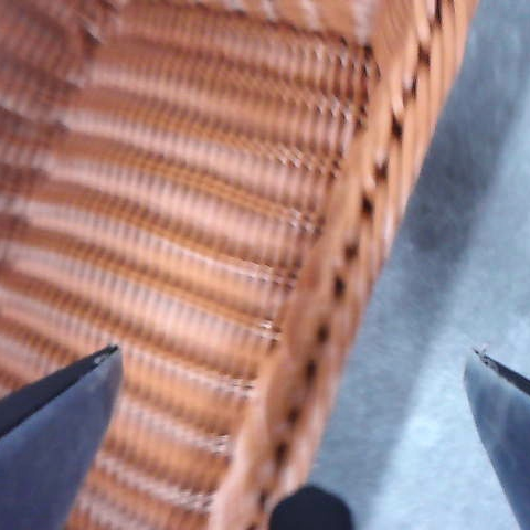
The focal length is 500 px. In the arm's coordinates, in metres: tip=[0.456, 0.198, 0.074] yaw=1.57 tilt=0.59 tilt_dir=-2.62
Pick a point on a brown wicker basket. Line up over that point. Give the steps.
Brown wicker basket: at (181, 176)
Going straight down, the gripper lands at: (304, 359)
Gap right in the image ≈ -0.069 m
Gap up in the image ≈ 0.071 m
Image right, in the arm's axes = (cos(yaw), sin(yaw)) = (cos(1.57), sin(1.57)) = (0.001, 1.000)
Image up, in the arm's axes = (-sin(yaw), cos(yaw)) = (-1.000, 0.001)
Move = gap right · image right + gap up · image up = -0.069 · (0.001, 1.000) + 0.071 · (-1.000, 0.001) = (-0.071, -0.069) m
New position = tip + move = (0.456, 0.198) + (-0.071, -0.069) = (0.385, 0.129) m
Distance to move = √((-0.071)² + (-0.069)²) = 0.099 m
Lined up to begin with (within 0.02 m)? 0.099 ≥ 0.02, so no
